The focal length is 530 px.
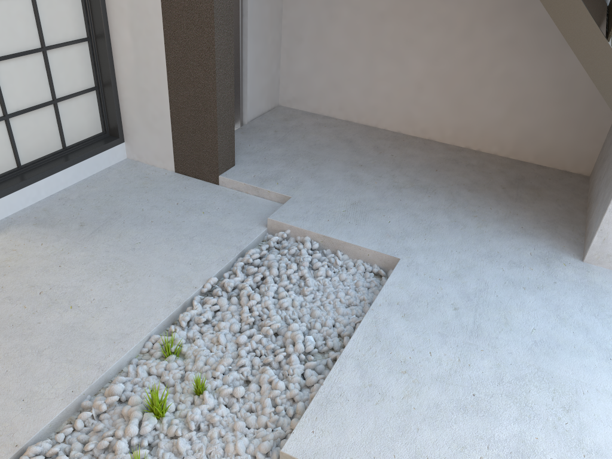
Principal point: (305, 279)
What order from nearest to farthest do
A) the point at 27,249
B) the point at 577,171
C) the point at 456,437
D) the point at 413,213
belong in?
the point at 456,437, the point at 27,249, the point at 413,213, the point at 577,171

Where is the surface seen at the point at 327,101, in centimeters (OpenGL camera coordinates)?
(16, 132, -392)

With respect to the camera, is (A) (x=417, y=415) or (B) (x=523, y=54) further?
(B) (x=523, y=54)

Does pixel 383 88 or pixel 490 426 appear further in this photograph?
pixel 383 88

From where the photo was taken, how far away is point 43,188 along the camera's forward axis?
2767mm

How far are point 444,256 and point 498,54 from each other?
159 centimetres

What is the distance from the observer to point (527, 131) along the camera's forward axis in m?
3.42

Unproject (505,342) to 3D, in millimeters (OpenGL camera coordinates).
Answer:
(766, -241, -2029)

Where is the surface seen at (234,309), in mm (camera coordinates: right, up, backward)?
(-298, -125, -2199)

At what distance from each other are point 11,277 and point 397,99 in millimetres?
2686

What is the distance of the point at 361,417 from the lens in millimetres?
1685

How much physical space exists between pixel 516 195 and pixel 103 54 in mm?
2467

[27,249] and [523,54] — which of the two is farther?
[523,54]

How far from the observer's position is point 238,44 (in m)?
3.44

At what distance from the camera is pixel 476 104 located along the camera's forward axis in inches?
137

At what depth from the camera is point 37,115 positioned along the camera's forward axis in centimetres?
272

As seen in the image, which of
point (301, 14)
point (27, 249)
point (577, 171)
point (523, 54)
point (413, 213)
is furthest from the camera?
point (301, 14)

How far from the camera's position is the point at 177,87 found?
2.84m

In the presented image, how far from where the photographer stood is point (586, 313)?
7.26ft

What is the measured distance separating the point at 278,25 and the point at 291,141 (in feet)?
2.97

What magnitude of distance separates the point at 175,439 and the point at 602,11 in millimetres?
3132

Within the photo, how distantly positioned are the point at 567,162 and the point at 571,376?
79.1 inches

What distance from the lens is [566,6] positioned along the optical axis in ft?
6.76
